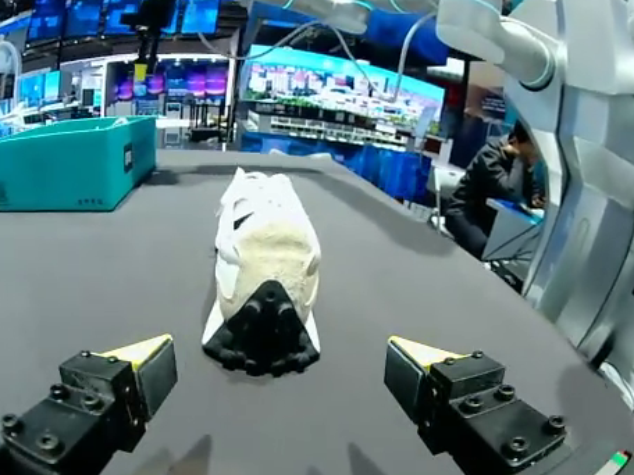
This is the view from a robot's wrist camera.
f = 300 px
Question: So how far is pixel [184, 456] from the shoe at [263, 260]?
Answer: 5.2 inches

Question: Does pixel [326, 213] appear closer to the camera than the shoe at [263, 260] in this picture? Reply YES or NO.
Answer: NO

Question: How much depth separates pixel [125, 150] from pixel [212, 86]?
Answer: 173.1 inches

